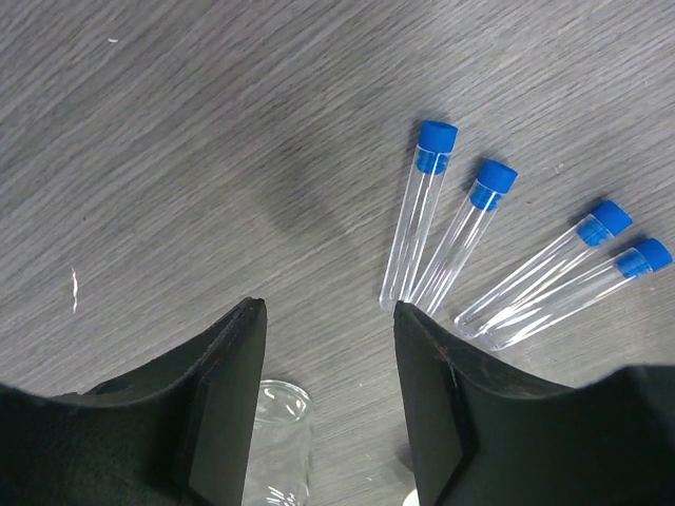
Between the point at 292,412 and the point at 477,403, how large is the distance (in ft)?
0.57

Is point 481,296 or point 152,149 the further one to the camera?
point 481,296

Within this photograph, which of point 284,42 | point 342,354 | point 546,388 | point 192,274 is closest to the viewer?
point 546,388

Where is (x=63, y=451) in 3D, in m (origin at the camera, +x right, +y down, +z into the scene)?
(-0.029, 0.021, 0.043)

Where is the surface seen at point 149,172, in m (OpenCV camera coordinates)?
(-0.074, -0.032, 0.161)

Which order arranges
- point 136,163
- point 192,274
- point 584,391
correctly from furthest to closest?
point 192,274, point 136,163, point 584,391

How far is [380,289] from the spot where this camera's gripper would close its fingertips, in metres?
0.04

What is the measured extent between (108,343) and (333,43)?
176 mm

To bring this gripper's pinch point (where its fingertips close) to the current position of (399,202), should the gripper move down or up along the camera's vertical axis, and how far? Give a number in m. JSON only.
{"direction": "up", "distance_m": 0.039}

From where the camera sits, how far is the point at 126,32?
137 mm

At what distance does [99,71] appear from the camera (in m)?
0.14

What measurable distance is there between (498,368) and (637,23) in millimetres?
130

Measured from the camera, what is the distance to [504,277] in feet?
0.61

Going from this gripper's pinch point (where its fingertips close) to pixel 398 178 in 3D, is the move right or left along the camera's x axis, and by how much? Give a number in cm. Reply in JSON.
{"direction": "right", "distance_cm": 2.7}

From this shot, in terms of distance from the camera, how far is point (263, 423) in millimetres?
221

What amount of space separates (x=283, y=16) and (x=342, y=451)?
229 mm

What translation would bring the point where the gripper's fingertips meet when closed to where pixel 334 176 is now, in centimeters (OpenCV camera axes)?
(0.2, -4.9, 1.3)

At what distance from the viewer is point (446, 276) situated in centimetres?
18.4

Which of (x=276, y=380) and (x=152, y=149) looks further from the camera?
(x=276, y=380)

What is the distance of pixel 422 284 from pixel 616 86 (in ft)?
0.34

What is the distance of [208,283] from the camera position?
0.19m

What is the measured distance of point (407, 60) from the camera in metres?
0.14

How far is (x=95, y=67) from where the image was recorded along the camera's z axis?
14.2 cm

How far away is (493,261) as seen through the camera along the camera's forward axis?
0.595 feet

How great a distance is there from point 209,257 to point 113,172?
5.0 cm

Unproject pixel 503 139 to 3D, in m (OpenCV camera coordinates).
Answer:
(0.062, -0.043, 0.154)

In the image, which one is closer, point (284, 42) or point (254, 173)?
point (284, 42)
